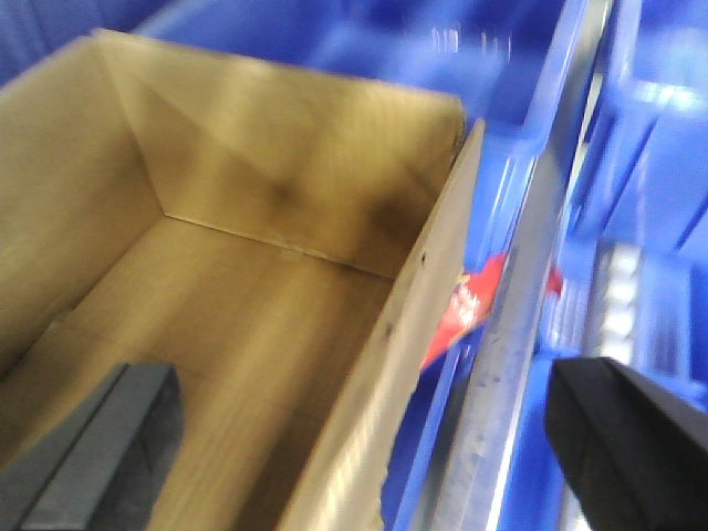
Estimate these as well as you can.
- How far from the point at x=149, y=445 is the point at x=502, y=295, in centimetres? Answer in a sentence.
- Measured in 3D, the distance from the point at x=502, y=295 to the point at x=149, y=445 is 41.7 centimetres.
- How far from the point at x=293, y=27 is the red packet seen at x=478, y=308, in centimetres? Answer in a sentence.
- Measured in 3D, the distance from the red packet seen at x=478, y=308 to the point at x=293, y=27 is 49.6 centimetres.
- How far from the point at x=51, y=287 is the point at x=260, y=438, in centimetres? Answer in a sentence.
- Measured in 3D, the distance from the point at x=260, y=438 to the point at x=51, y=287 is 21.6 centimetres.
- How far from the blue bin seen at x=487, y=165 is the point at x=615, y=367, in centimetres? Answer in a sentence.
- Measured in 3D, the distance from the point at x=615, y=367 to the blue bin seen at x=487, y=165 is 32.2 centimetres.
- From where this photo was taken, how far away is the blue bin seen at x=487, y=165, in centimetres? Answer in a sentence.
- The distance from the camera to the blue bin seen at x=487, y=165 is 40.8 centimetres.
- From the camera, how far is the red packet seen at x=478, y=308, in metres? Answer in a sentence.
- The red packet seen at x=478, y=308 has a depth from the camera of 0.472 metres.
